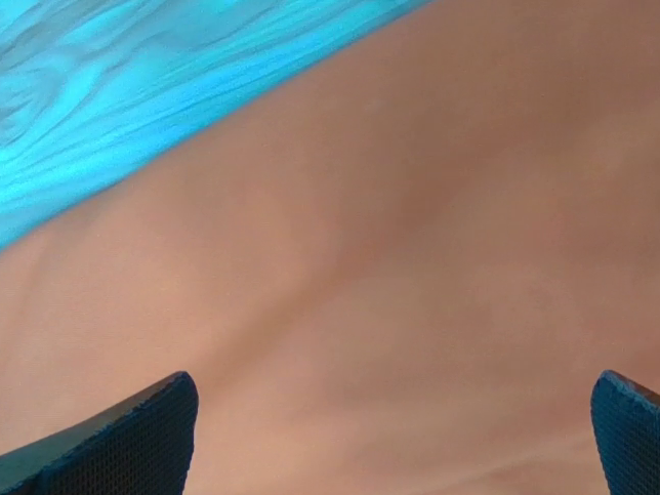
Compute the lateral displacement of the fabric at (593,178) from the center of the fingertips. (in mm)
right: 49 mm
What is the projected distance from the fingertips to the fabric at (593,178) along the approach direction? (in mm)
48 mm
